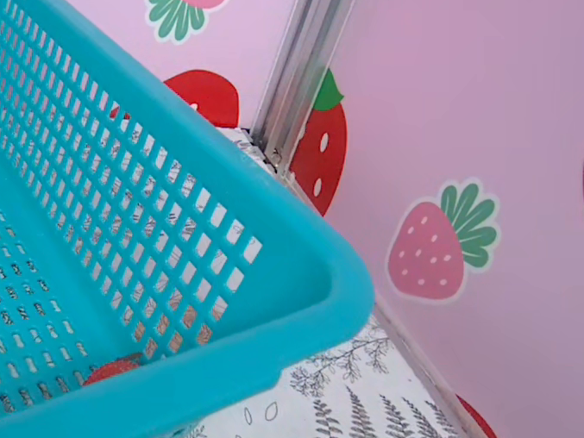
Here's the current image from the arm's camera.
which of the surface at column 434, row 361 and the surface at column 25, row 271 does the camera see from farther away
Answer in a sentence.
Ranking the surface at column 434, row 361 and the surface at column 25, row 271 by depth, the farther comes out as the surface at column 434, row 361.
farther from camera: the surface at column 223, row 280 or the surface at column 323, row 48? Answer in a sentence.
Of the two, the surface at column 223, row 280 and the surface at column 323, row 48, the farther is the surface at column 323, row 48.
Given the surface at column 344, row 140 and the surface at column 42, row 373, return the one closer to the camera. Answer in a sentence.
Between the surface at column 344, row 140 and the surface at column 42, row 373, the one closer to the camera is the surface at column 42, row 373.
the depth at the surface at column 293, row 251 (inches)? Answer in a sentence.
The camera depth at the surface at column 293, row 251 is 8.3 in.
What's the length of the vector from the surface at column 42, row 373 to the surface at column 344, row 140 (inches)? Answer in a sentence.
The straight-line distance between the surface at column 42, row 373 and the surface at column 344, row 140 is 13.4 in.
